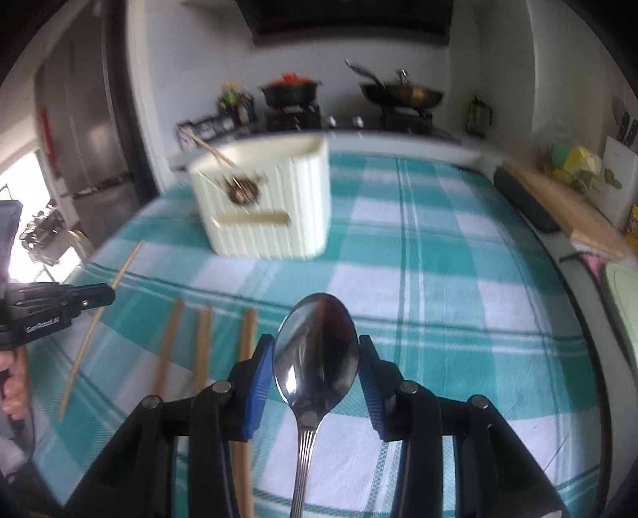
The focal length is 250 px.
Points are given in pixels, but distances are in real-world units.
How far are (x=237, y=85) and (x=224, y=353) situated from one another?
4.402ft

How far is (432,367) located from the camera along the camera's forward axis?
186mm

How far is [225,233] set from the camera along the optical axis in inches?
11.53

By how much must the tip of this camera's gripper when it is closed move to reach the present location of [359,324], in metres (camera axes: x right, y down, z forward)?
(0.041, 0.011, 0.100)

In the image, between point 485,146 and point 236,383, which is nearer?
point 236,383

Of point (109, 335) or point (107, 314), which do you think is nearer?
point (109, 335)

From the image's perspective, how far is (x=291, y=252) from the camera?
299 mm

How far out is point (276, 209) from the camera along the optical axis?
0.849 ft

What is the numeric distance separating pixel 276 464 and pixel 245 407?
116 millimetres

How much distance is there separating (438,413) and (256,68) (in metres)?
1.404

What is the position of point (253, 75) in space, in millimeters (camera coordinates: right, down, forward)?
(-310, -1017, 912)

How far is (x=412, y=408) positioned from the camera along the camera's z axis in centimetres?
6.6

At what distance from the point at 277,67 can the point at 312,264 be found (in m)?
1.182

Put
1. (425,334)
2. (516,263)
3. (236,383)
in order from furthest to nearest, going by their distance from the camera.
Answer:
1. (516,263)
2. (425,334)
3. (236,383)

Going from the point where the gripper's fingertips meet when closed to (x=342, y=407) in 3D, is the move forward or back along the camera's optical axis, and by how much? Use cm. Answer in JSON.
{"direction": "forward", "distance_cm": 4.2}

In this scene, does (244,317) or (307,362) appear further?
(244,317)

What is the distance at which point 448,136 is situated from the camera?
25.28 inches

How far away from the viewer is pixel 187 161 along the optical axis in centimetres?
72.0

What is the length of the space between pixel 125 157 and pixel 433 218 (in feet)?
3.442

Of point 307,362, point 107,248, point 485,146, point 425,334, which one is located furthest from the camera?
point 485,146

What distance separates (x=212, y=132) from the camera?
80.0 cm

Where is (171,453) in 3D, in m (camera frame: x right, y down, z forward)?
(-0.047, 0.058, 0.054)

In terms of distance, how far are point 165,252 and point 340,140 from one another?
1.712ft

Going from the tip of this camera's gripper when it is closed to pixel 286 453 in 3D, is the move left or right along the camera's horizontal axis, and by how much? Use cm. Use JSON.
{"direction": "left", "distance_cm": 2.2}

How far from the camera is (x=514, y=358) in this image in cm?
17.3

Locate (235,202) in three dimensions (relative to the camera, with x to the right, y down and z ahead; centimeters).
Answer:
(-8.9, -8.2, 25.7)

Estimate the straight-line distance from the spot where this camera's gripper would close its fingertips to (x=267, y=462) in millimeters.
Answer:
108
